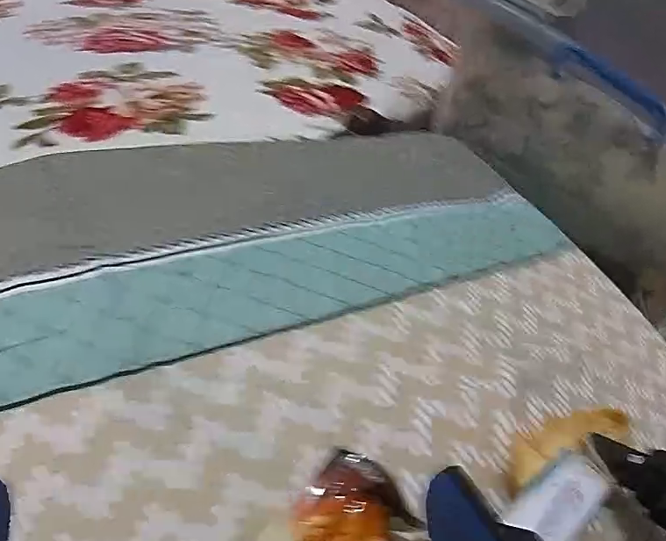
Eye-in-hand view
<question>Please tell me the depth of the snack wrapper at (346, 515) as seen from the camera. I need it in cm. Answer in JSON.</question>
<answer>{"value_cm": 23.3}</answer>
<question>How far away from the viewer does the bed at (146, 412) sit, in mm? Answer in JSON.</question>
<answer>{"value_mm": 243}</answer>
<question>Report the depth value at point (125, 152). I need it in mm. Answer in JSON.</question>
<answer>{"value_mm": 431}</answer>
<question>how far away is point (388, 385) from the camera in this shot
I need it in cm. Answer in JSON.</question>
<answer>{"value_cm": 31.1}</answer>
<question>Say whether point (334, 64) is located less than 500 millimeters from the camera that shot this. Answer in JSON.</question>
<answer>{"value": false}</answer>
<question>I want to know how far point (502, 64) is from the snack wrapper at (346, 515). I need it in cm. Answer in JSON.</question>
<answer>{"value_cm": 58.9}</answer>
